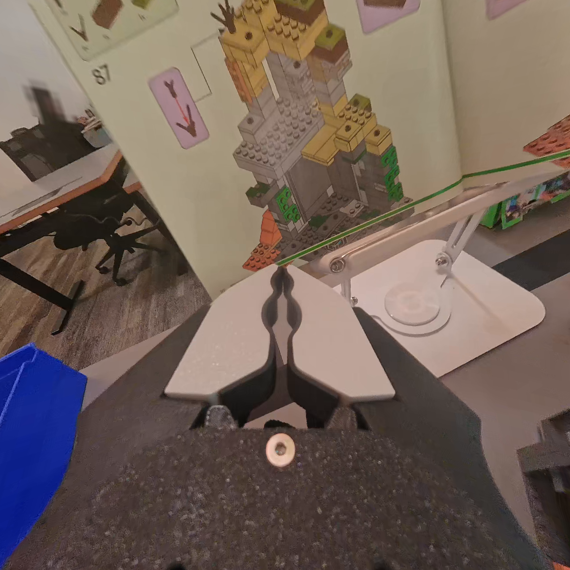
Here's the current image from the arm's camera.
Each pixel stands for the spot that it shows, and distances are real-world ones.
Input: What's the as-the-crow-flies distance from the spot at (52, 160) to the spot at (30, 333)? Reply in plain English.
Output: The vector from the spot at (52, 160) to the spot at (30, 333) has a length of 134.8 centimeters.
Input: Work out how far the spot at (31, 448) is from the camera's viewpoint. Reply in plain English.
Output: The spot at (31, 448) sits 28.3 centimeters from the camera.
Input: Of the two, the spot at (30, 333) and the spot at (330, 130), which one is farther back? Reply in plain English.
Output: Of the spot at (30, 333) and the spot at (330, 130), the one farther from the camera is the spot at (30, 333).
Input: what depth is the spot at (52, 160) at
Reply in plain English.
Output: The spot at (52, 160) has a depth from the camera of 180.4 centimeters.
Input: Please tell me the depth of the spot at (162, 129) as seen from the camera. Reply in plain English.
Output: As far as I can tell, the spot at (162, 129) is 13.3 centimeters from the camera.
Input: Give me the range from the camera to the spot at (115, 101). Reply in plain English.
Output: The spot at (115, 101) is at a depth of 12.7 centimeters.
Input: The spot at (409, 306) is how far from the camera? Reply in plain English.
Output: From the lens, the spot at (409, 306) is about 30.1 centimeters away.
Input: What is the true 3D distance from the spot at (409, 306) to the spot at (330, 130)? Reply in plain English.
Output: Going straight from the spot at (409, 306) to the spot at (330, 130) covers 23.8 centimeters.
